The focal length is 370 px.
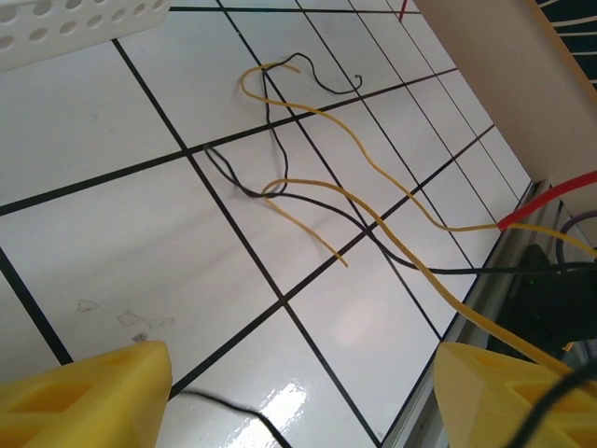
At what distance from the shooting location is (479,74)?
23.17 inches

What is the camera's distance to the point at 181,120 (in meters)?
0.215

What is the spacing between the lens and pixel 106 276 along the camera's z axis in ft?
0.524

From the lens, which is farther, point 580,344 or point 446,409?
point 580,344

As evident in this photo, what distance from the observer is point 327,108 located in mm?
307

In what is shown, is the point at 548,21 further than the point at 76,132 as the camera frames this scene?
Yes

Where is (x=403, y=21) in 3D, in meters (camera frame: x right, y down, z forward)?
(0.144, -0.276, 0.492)

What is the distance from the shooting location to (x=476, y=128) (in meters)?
0.493

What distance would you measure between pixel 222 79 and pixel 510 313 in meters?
0.326

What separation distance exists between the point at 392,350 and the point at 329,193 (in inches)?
4.51

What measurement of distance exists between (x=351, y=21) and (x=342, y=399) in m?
0.375

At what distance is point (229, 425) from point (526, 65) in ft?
2.070

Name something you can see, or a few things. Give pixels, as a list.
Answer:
- red wire (547,201)

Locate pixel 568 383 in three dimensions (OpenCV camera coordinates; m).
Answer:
(0.050, 0.029, 0.067)

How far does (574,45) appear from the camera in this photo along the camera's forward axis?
509 millimetres

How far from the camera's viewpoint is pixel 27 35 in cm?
15.6

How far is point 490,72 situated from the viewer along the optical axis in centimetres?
57.9

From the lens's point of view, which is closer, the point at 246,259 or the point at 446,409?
the point at 446,409
